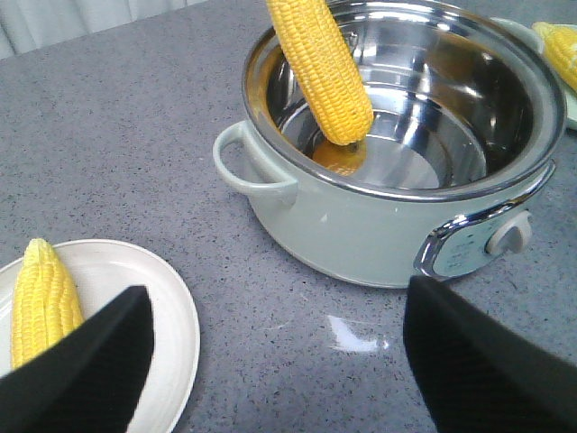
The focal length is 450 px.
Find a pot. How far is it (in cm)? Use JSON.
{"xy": [465, 133], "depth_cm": 41.2}
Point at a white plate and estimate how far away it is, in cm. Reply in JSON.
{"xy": [105, 266], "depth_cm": 38.1}
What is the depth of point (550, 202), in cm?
43.9
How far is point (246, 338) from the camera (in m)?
0.359
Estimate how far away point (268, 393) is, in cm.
33.3
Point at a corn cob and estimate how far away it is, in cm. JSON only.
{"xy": [311, 40], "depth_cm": 35.0}
